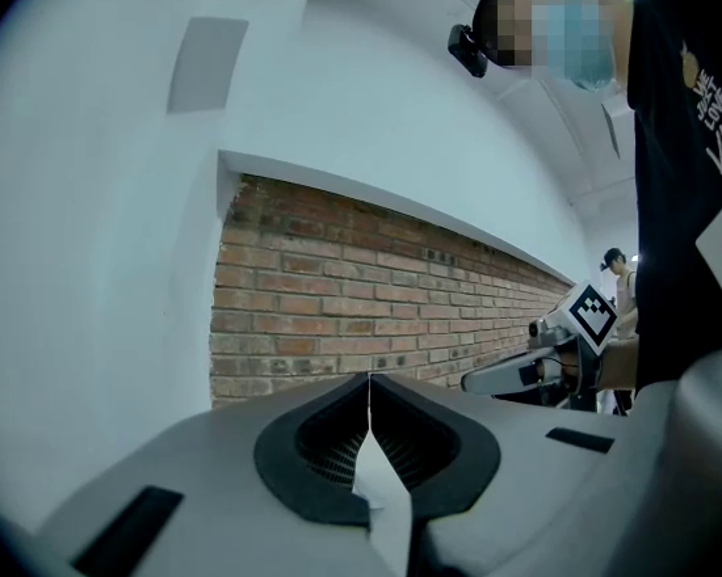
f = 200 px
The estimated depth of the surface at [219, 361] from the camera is 459 millimetres.
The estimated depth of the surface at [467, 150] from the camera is 761 millimetres.
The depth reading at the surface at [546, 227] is 1182 millimetres.
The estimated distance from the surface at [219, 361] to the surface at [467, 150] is 1290 millimetres.
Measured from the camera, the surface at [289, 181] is 517 millimetres away.
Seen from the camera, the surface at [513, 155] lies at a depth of 1052 millimetres.
